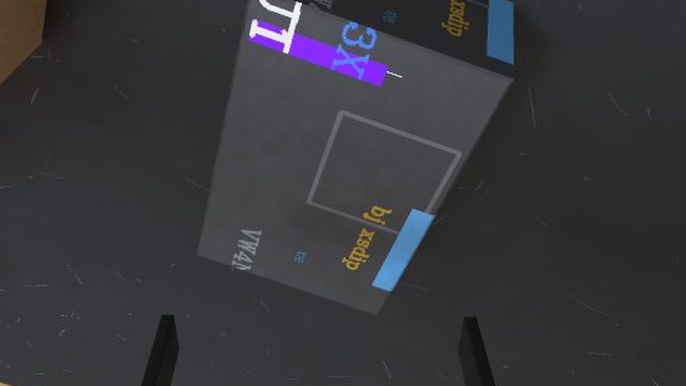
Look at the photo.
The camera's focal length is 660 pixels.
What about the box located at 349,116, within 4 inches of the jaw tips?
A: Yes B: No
A
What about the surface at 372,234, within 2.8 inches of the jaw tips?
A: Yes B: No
A
